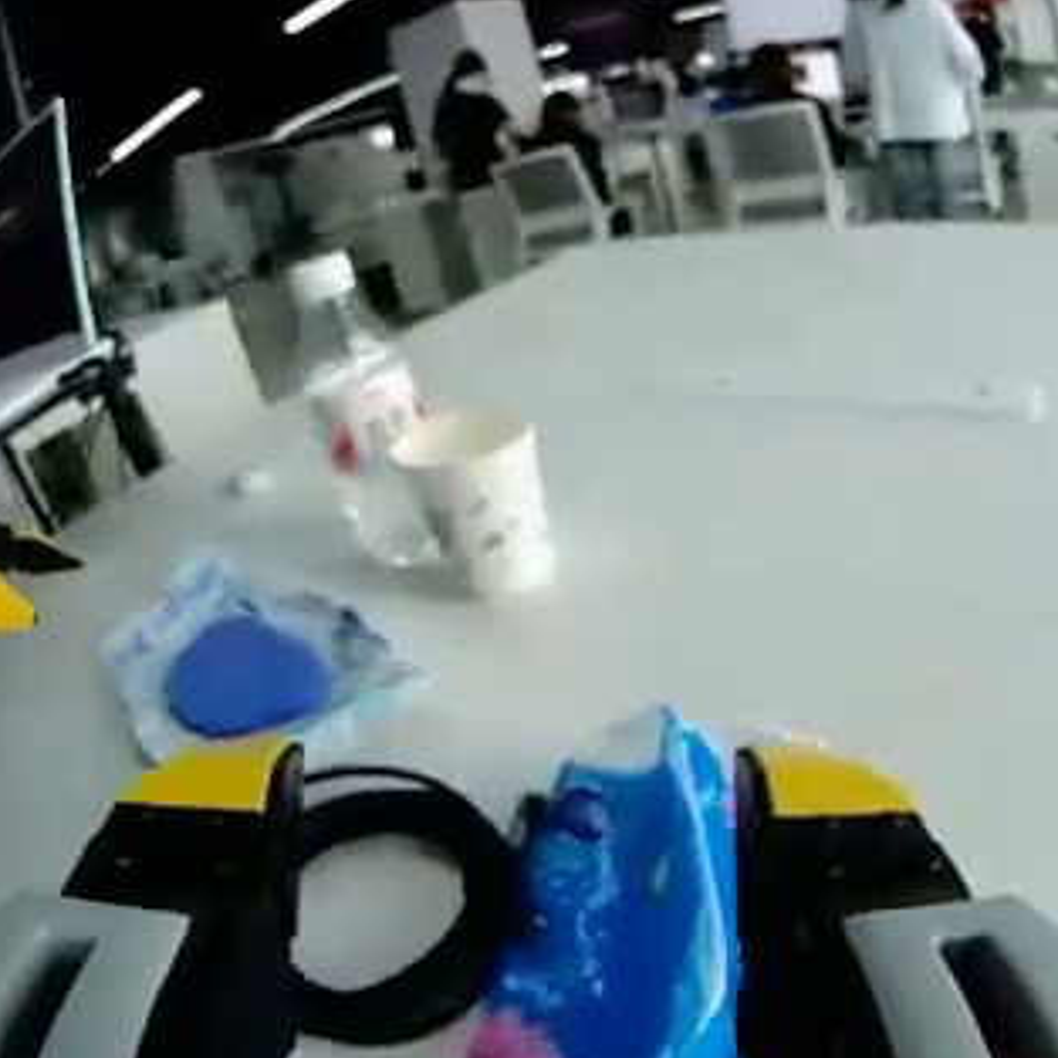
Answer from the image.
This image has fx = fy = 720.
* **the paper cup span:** 10 cm
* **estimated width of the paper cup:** 6 cm
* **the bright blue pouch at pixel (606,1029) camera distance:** 13 cm
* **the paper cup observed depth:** 32 cm
